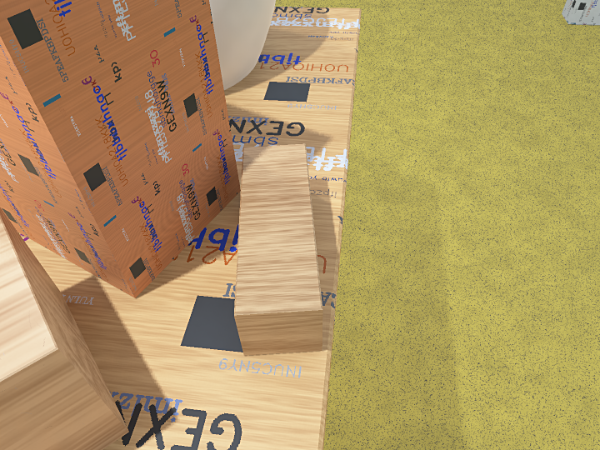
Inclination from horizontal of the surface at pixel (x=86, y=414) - 90 deg
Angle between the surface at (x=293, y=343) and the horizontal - 90 deg
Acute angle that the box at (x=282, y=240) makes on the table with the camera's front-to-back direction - 1 deg
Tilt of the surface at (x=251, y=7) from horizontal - 80 deg
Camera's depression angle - 47 deg
